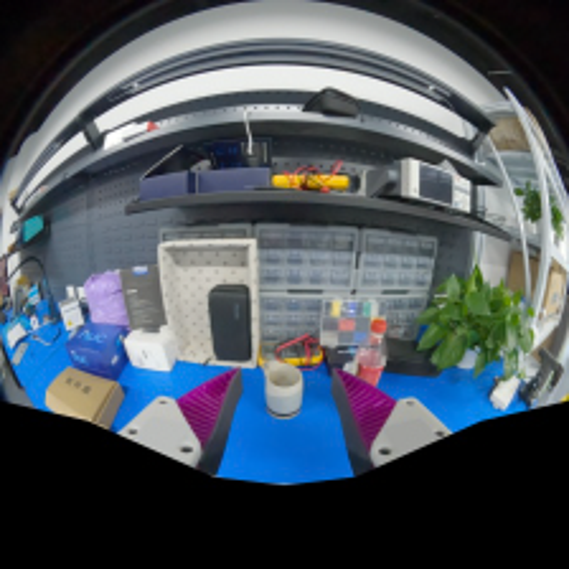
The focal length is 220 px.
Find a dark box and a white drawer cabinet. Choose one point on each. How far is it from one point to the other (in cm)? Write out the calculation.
Dark box: at (232, 323), depth ~ 54.5 cm
White drawer cabinet: at (306, 260), depth ~ 59.2 cm
Gap in the image plane ~ 25.0 cm
Depth gap = 59.2 - 54.5 = 4.7 cm
Total distance = sqrt(gap in the image plane**2 + depth gap**2) = sqrt(25.0**2 + 4.7**2) = 25.4 cm
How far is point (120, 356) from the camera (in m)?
0.499
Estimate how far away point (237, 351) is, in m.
0.577
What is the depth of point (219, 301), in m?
0.521
